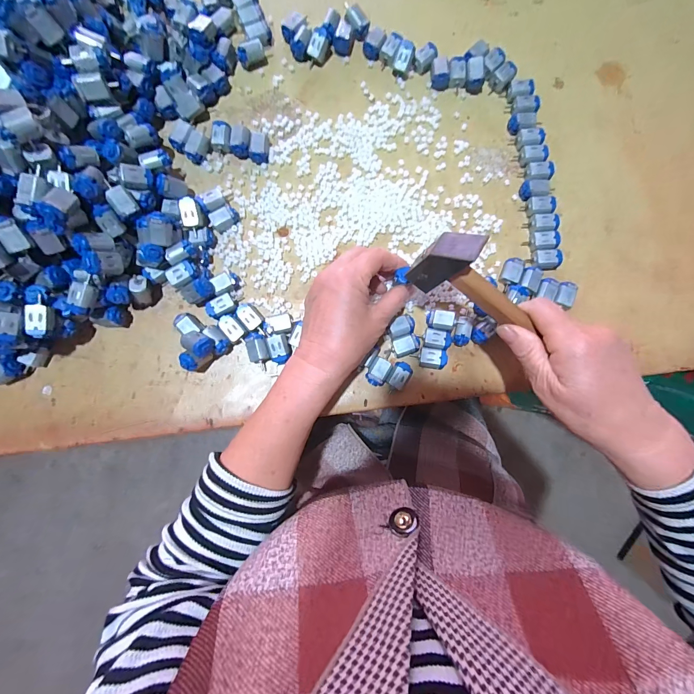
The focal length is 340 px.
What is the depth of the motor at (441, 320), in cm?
34.1
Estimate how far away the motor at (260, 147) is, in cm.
35.2
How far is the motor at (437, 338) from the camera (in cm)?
34.2
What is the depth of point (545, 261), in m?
0.346
